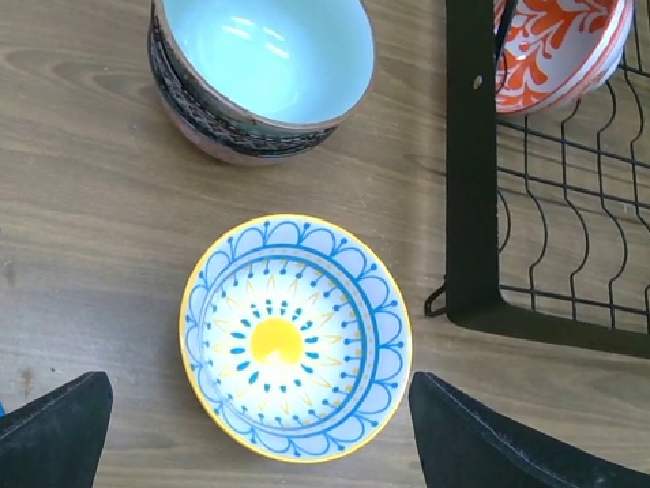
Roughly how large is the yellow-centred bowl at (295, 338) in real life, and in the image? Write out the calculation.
True size ≈ 12.1 cm
Edges: (295, 216), (295, 462)
Apparent size = 462 − 216 = 246 px
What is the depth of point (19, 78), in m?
0.311
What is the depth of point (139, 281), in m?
0.309
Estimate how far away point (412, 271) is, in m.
0.367
